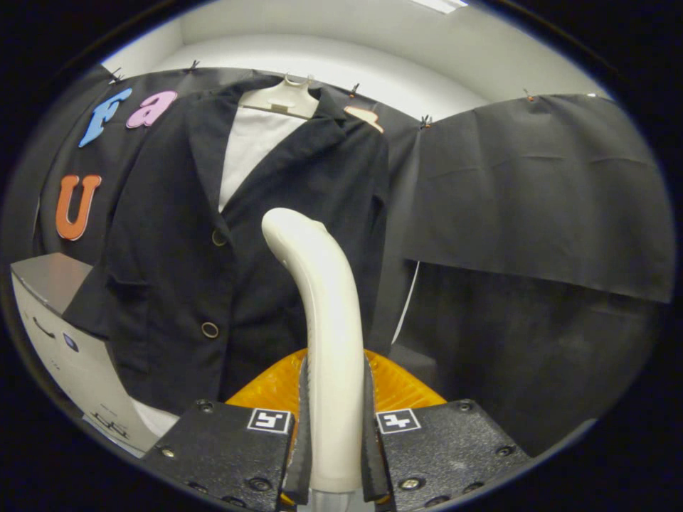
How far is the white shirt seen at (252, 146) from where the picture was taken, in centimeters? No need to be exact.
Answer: 26
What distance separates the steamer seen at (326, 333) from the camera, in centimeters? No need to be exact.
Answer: 10
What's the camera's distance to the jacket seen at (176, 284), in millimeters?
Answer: 217
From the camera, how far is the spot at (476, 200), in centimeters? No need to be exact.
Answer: 59
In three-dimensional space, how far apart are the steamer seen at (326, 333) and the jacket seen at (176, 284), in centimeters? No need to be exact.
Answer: 22
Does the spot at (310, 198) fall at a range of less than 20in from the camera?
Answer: yes
